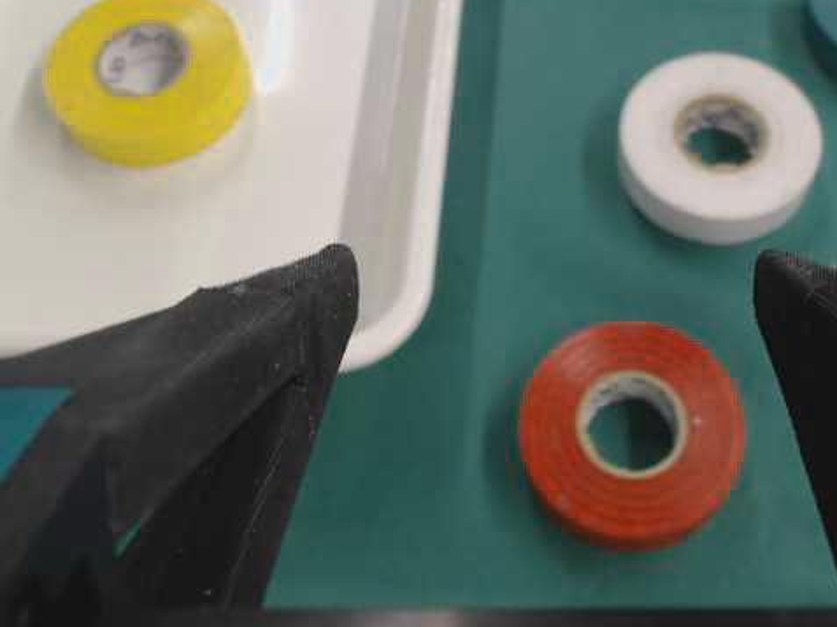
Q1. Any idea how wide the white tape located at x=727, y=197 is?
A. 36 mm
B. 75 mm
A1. B

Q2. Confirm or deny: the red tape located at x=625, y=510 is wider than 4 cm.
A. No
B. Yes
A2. B

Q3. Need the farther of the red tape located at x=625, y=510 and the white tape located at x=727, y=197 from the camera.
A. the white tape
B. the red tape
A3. A

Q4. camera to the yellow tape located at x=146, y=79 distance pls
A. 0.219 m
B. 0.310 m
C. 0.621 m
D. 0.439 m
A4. D

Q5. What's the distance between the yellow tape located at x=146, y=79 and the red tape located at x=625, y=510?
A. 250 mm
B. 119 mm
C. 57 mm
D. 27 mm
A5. A

